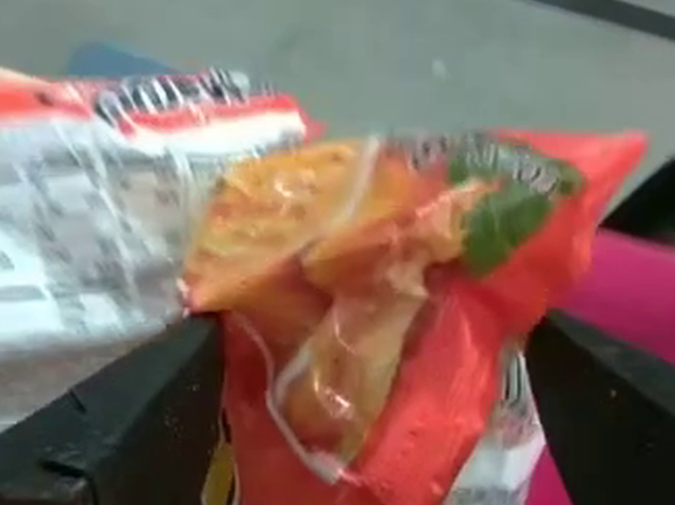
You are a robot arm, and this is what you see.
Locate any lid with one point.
I can't find the lid in this picture.
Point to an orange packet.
(374, 348)
